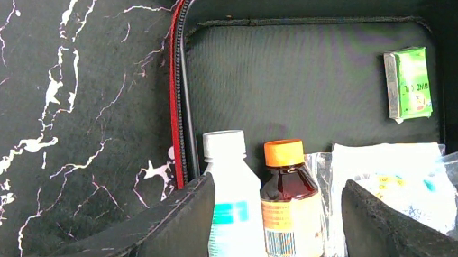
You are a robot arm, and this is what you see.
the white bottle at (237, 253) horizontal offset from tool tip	left: 2.7 cm
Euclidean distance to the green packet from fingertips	19.6 cm
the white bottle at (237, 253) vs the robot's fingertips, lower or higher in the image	lower
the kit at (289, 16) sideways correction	right: 0.8 cm
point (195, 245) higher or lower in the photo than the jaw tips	lower
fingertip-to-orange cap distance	10.4 cm
